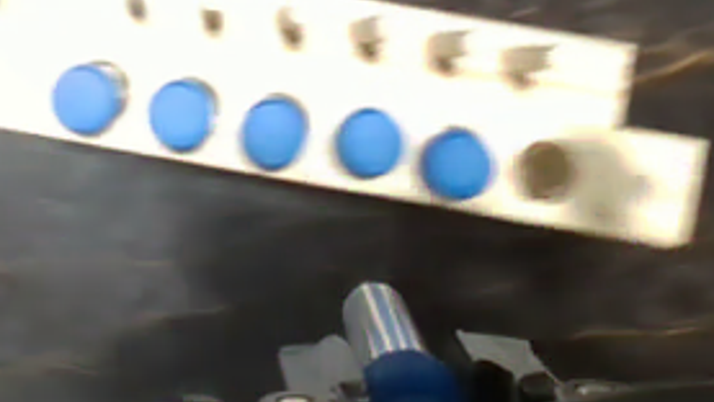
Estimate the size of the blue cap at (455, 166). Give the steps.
True span ~ 2.1 cm
Edge pixels: (439, 135), (471, 197)
Span in the image = sqrt((471 - 439)**2 + (197 - 135)**2) = 70 px
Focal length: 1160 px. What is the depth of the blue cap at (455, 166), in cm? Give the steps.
Distance from the camera = focal length * true span / span in the image = 1160 * 2.1 / 70 = 34.8 cm
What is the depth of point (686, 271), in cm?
46.3
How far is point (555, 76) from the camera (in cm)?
44.0
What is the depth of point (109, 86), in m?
0.34
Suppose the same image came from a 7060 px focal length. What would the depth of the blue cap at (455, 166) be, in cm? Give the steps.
Distance from the camera = focal length * true span / span in the image = 7060 * 2.1 / 70 = 211.8 cm
